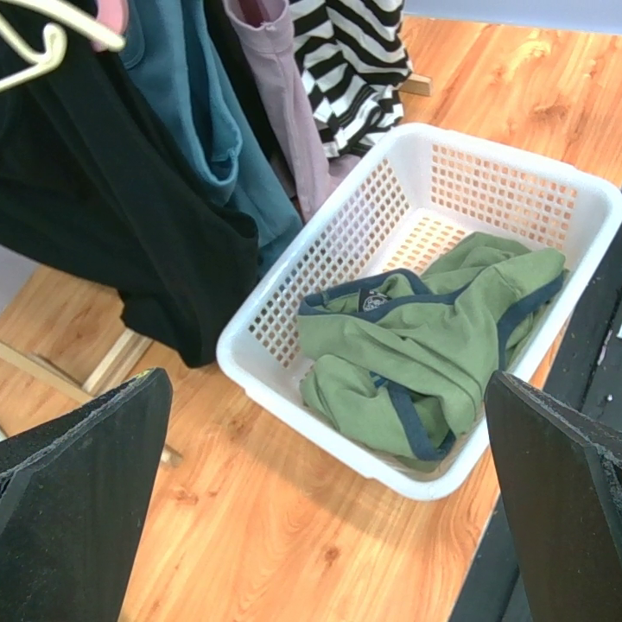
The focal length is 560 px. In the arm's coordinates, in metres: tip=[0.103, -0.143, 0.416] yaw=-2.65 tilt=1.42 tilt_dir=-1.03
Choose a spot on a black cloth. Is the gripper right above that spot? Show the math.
Black cloth: at (66, 123)
Spot straight below the gripper: (454, 571)
Error right in the picture ≈ -0.193 m
Error up in the picture ≈ 0.227 m
Picture right, in the arm's axes = (cos(yaw), sin(yaw)) = (cos(-2.65), sin(-2.65)) = (-0.882, -0.472)
Picture up, in the arm's axes = (-sin(yaw), cos(yaw)) = (0.472, -0.882)
Move = error right × picture right + error up × picture up = -0.193 × (-0.882, -0.472) + 0.227 × (0.472, -0.882) = (0.277, -0.109) m
Target = tip + move = (0.103, -0.143) + (0.277, -0.109) = (0.380, -0.252) m
Length of the move = √(0.277² + (-0.109)²) = 0.298 m
Lined up (within 0.02 m)? 0.298 ≥ 0.02, so no
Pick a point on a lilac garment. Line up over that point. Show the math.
Lilac garment: at (277, 61)
Spot straight below the gripper: (454, 571)
Error right in the picture ≈ -0.089 m
Error up in the picture ≈ 0.371 m
Picture right, in the arm's axes = (cos(yaw), sin(yaw)) = (cos(-2.65), sin(-2.65)) = (-0.882, -0.472)
Picture up, in the arm's axes = (-sin(yaw), cos(yaw)) = (0.472, -0.882)
Move = error right × picture right + error up × picture up = -0.089 × (-0.882, -0.472) + 0.371 × (0.472, -0.882) = (0.254, -0.285) m
Target = tip + move = (0.103, -0.143) + (0.254, -0.285) = (0.357, -0.428) m
Length of the move = √(0.254² + (-0.285)²) = 0.382 m
Lined up already (within 0.02 m)? 0.382 ≥ 0.02, so no
